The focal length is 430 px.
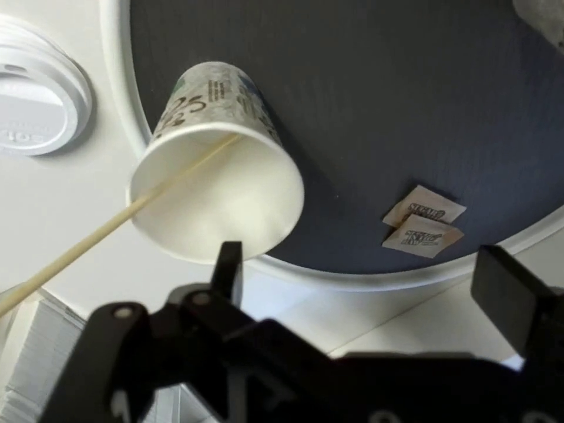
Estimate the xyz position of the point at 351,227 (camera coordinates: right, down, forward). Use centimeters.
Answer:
(6.4, 1.4, 40.0)

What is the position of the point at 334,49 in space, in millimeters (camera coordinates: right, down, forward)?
(35, -110, 292)

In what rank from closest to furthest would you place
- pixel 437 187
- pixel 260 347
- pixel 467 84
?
1. pixel 260 347
2. pixel 467 84
3. pixel 437 187

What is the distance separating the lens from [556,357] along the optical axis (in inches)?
3.45

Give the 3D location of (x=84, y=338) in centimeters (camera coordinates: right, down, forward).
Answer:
(-4.5, 2.9, 9.8)

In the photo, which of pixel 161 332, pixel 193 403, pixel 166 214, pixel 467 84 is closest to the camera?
pixel 161 332

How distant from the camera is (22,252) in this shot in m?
0.393

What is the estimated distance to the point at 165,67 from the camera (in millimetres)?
284

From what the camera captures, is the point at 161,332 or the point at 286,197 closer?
the point at 161,332

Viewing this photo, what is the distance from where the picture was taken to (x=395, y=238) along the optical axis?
0.413m

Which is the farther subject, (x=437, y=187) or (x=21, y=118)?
(x=437, y=187)

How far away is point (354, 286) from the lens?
447mm

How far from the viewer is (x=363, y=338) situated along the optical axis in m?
0.558

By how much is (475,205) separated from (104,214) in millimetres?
337

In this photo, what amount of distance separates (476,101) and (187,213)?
9.42 inches

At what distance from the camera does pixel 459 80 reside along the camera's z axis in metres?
0.320

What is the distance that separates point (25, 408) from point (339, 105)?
365 millimetres

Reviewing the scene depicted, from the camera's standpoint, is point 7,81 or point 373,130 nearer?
point 7,81

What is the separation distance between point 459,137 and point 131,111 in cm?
25.4

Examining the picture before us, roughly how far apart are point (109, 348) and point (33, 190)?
311 millimetres

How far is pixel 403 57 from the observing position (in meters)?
0.303

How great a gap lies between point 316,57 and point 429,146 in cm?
12.5

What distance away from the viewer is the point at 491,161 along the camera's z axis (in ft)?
1.226
